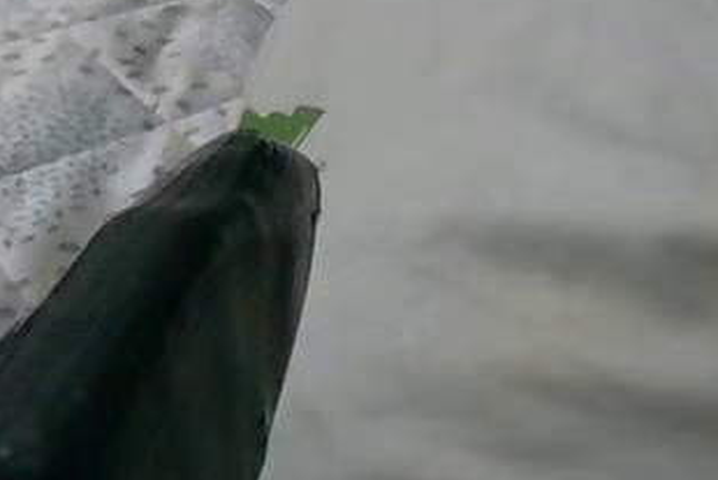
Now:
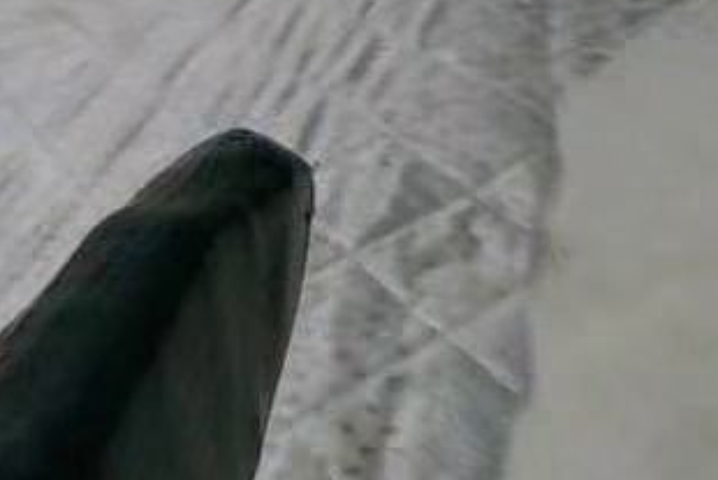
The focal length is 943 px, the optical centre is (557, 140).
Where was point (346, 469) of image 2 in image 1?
[118, 60]
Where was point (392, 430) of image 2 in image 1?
[169, 40]
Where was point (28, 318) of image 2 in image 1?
on the gripper
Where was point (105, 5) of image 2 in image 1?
out of view
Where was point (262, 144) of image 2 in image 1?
on the gripper
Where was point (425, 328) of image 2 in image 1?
out of view
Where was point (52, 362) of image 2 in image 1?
on the gripper
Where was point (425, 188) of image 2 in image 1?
out of view
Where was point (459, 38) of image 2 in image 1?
out of view
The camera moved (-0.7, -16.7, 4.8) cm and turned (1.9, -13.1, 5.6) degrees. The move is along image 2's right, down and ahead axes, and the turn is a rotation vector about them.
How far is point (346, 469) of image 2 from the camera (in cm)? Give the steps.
Match in image 1: (118, 60)
Lens distortion: small
Without the rotation = (118, 60) rotated by (-1.9, 13.1, -5.6) degrees = (355, 126)
Disparity in y = 126 − 469 = -343 px
Pixels from centre = 126 − 140 = -14 px
Depth = (focal length × move down − pixels from centre × move ahead) / disparity = (943 × (-16.7) − (-14) × 4.8) / (-343) = (-15748.1 − (-67.2)) / (-343) = -15680.9 / (-343) = 45.7 cm
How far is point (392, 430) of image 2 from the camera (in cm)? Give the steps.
Match in image 1: (169, 40)
Lens distortion: small
Without the rotation = (169, 40) rotated by (-1.9, 13.1, -5.6) degrees = (398, 103)
Disparity in y = 103 − 430 = -327 px
Pixels from centre = 103 − 140 = -37 px
Depth = (focal length × move down − pixels from centre × move ahead) / disparity = (943 × (-16.7) − (-37) × 4.8) / (-327) = (-15748.1 − (-177.6)) / (-327) = -15570.5 / (-327) = 47.6 cm
